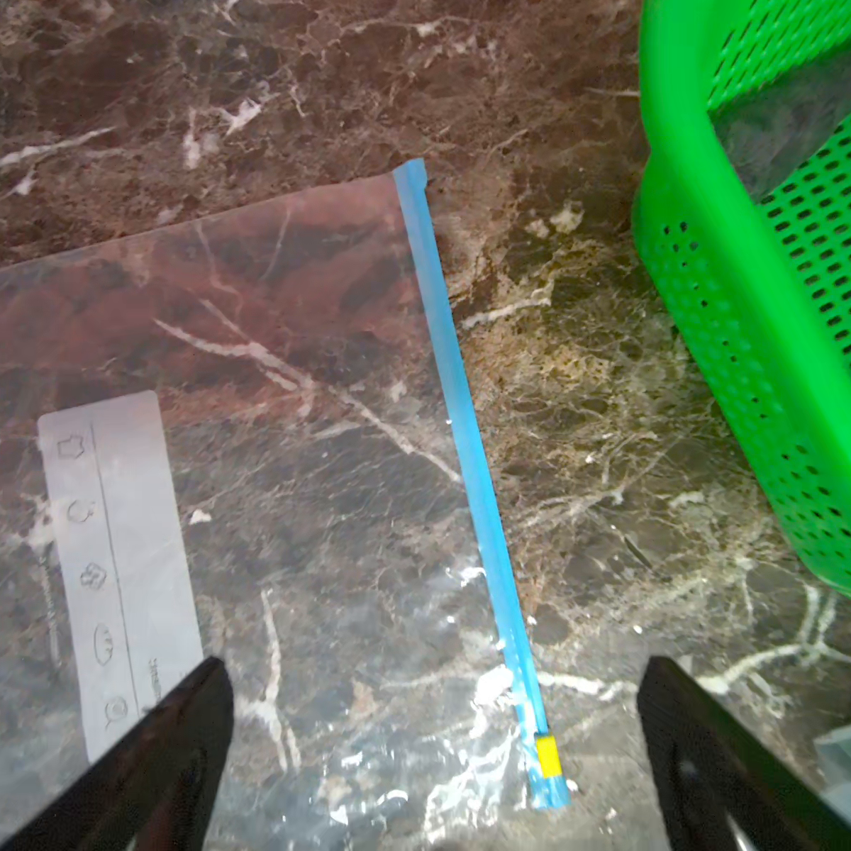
If this photo were rotated 180 degrees, would the green basket at (820,338) end up right of centre?
=> No
To centre the green basket at (820,338), which direction would be productive to pan, right or left?
=> Right
